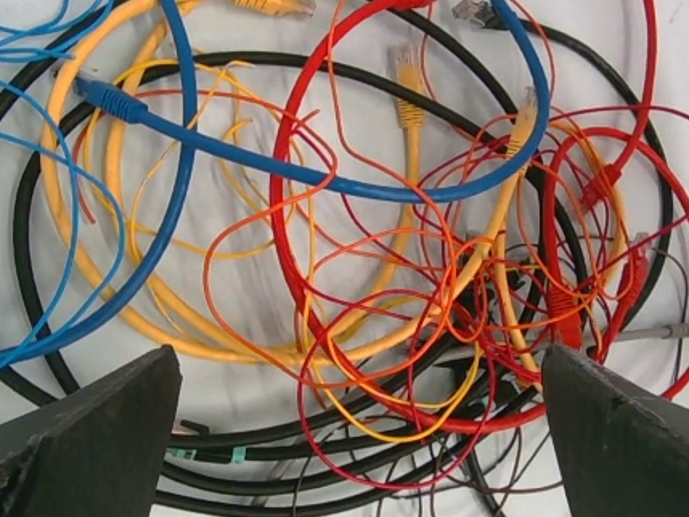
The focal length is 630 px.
### Pixel (403, 315) — depth?
1. 18.0 cm
2. 32.4 cm
2. 32.4 cm

### how far away is pixel (453, 429) from pixel (241, 442)
1. 16.8 cm
2. 9.8 cm
2. 9.8 cm

### Looking at this photo, what's the depth of pixel (572, 493)?
1. 59.4 cm
2. 12.5 cm
3. 27.3 cm
2. 12.5 cm

